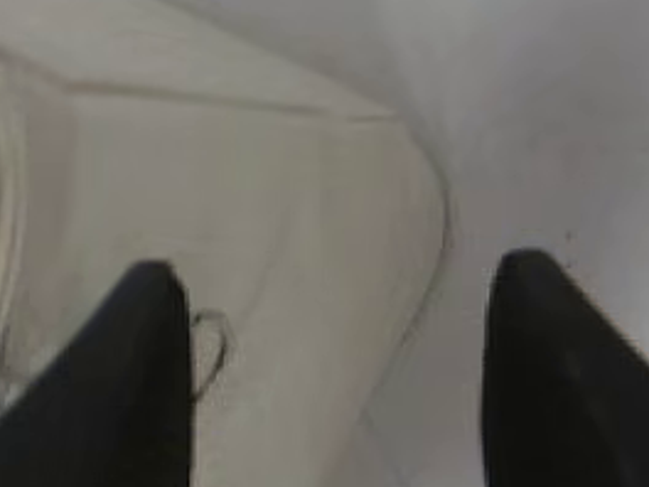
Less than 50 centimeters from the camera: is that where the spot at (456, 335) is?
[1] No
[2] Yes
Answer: [2] Yes
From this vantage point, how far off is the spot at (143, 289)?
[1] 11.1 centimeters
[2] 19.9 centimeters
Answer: [1] 11.1 centimeters
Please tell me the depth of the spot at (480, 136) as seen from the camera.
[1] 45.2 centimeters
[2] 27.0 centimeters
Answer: [2] 27.0 centimeters
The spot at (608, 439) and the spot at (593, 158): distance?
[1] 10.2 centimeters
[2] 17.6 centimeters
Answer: [2] 17.6 centimeters
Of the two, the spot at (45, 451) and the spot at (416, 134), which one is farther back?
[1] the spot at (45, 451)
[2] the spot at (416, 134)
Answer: [2] the spot at (416, 134)
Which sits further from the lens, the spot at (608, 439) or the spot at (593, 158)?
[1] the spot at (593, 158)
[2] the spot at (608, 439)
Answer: [1] the spot at (593, 158)
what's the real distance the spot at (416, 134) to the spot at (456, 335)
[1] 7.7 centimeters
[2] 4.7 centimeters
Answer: [2] 4.7 centimeters
